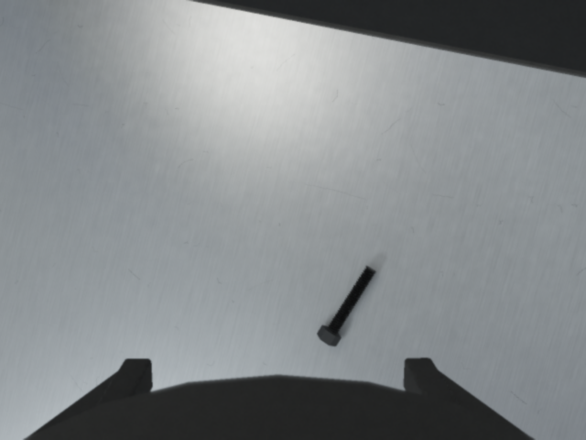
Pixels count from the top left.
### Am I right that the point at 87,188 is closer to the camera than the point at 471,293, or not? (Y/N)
N

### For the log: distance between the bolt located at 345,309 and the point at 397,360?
4.5 centimetres

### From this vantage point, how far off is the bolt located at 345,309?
34.1 centimetres

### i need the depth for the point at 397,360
34.3 centimetres

